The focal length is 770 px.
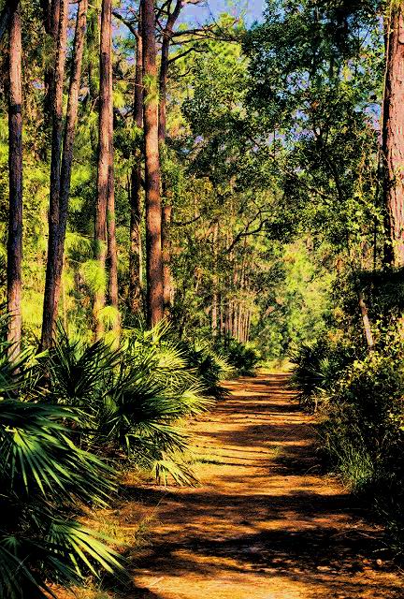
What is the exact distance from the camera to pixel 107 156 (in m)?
18.4

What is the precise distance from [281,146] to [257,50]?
274 centimetres

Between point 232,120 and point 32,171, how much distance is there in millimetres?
6791

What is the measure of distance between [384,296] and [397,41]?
4.20 meters

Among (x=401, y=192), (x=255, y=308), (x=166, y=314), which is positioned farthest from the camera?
(x=255, y=308)

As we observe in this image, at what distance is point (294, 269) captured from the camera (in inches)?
2621

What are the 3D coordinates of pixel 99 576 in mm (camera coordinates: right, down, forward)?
(-754, 2033, 5648)

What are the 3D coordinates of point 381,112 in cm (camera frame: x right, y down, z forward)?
(286, -298, 1224)

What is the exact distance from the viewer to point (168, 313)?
25672 mm

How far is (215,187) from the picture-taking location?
107 ft

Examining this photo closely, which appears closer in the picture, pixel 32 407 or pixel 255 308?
pixel 32 407

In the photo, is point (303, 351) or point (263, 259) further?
point (263, 259)

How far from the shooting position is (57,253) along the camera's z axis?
13.0 meters

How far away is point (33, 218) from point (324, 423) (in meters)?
9.74

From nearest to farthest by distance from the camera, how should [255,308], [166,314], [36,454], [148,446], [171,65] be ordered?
[36,454]
[148,446]
[166,314]
[171,65]
[255,308]

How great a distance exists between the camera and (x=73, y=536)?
4.81m

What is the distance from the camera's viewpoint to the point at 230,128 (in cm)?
2422

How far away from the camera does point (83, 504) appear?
26.2 feet

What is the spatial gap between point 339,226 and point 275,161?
8501 millimetres

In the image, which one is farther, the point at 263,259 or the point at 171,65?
the point at 263,259

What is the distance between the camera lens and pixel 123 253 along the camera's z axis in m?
39.7

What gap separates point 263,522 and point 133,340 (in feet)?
20.6

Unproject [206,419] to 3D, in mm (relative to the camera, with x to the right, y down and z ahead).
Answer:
(96, 2735, 17469)
